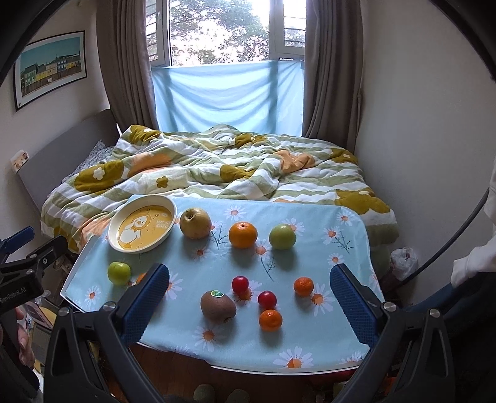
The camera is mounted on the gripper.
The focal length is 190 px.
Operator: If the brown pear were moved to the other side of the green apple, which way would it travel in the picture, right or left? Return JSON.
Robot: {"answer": "right"}
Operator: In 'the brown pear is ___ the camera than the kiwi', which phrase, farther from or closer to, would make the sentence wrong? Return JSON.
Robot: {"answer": "closer to"}
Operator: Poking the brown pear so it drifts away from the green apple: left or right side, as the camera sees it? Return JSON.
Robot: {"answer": "right"}
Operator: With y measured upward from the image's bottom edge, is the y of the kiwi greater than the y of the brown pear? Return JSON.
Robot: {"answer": "no"}
